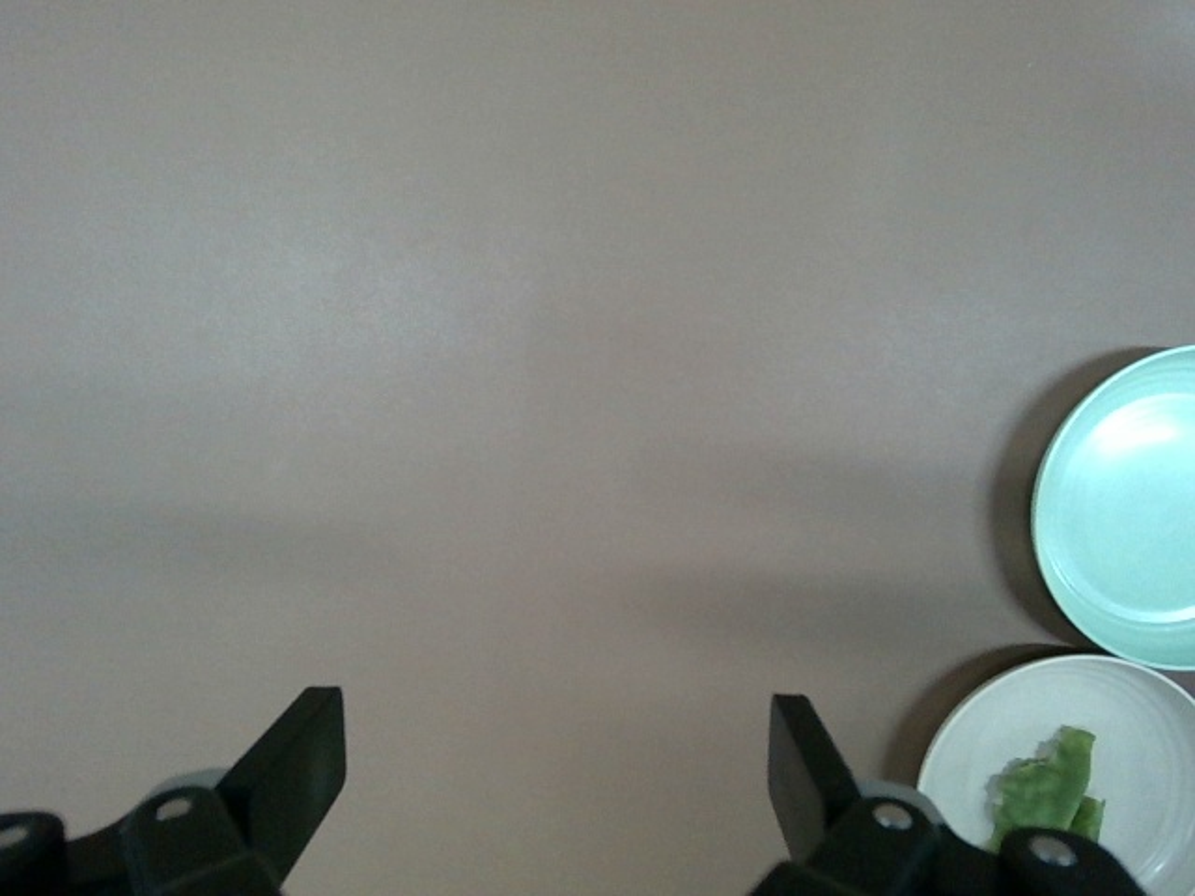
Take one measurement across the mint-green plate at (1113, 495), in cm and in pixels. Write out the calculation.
True size ≈ 16.8 cm
Edges: (1112, 376), (1112, 652)
Apparent size = 652 - 376 = 276 px
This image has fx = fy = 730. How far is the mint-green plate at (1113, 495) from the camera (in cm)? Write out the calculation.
Distance from the camera = focal length × true size / apparent size = 730 × 16.8 / 276 = 44.4 cm
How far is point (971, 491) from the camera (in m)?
0.451
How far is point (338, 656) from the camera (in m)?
0.455
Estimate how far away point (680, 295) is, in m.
0.435
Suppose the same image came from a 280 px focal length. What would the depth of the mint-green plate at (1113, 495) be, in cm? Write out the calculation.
Distance from the camera = focal length × true size / apparent size = 280 × 16.8 / 276 = 17.0 cm
